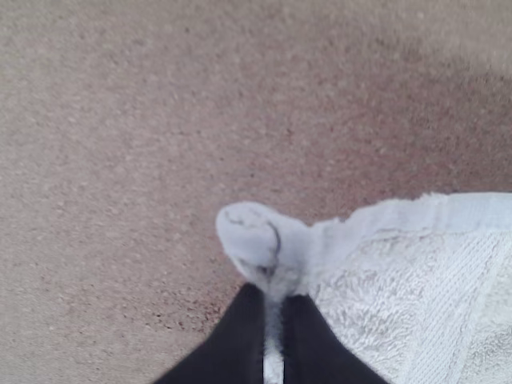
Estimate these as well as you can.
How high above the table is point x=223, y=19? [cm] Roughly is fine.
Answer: 0 cm
